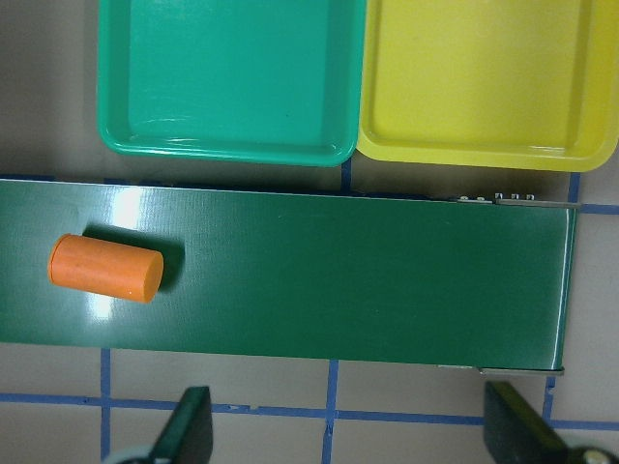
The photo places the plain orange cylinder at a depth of 37.7 cm.
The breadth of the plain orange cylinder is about 4.4 cm.
